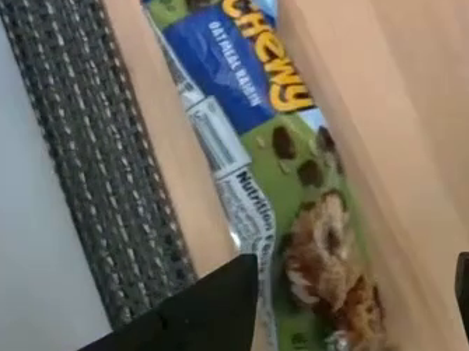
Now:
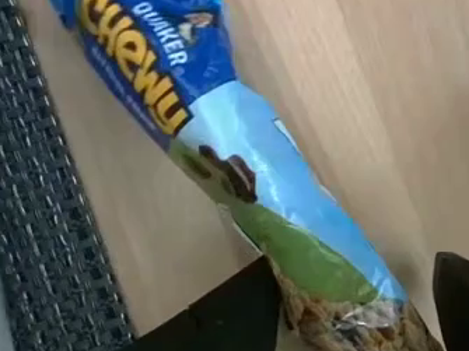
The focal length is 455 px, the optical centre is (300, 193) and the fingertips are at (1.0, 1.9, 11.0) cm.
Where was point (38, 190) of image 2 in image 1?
[126, 186]
